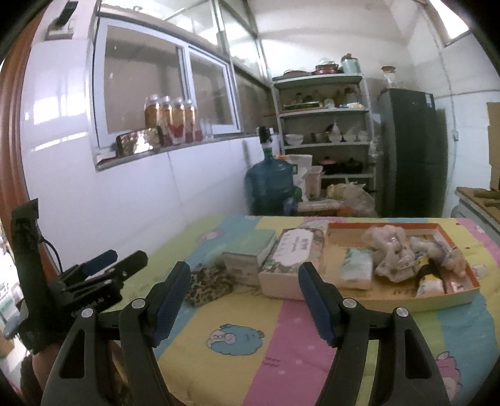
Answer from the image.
is the leopard-print cloth at [211, 284] left or right of the shallow orange tray at [396, 292] in this picture?

left

As the image shows it, is the shallow orange tray at [396, 292] left or right of the box at [245, 255]?

right

With respect to the camera, is the shallow orange tray at [396, 292] moved farther or closer when it's brought to the leopard-print cloth at [211, 284]?

farther

